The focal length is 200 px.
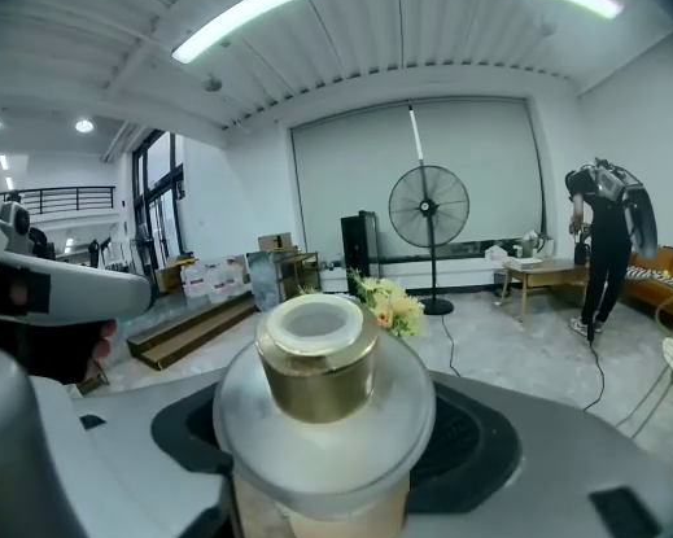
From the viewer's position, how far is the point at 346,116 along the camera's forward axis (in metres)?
2.277

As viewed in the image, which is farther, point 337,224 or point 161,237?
point 161,237

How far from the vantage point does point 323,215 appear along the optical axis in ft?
8.698

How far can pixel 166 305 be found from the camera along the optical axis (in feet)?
7.193

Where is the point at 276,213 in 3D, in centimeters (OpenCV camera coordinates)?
(-84.4, -79.8, 263.4)

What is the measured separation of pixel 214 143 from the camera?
239.2 centimetres

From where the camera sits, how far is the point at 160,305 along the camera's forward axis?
2199 millimetres

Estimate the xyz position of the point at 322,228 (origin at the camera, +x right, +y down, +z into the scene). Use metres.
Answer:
(-0.198, -0.566, 2.692)

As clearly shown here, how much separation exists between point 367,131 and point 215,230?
284.8 cm

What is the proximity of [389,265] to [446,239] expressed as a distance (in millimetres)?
818

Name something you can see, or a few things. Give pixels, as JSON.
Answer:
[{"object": "gold cap", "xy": [323, 388]}]

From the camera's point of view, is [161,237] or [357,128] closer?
[357,128]

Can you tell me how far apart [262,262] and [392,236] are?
166.4 cm

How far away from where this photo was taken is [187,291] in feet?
7.878

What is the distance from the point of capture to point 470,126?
6.194ft

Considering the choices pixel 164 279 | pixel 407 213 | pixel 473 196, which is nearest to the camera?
pixel 407 213

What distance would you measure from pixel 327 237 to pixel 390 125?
1.749 m

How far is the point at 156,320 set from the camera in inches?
66.68
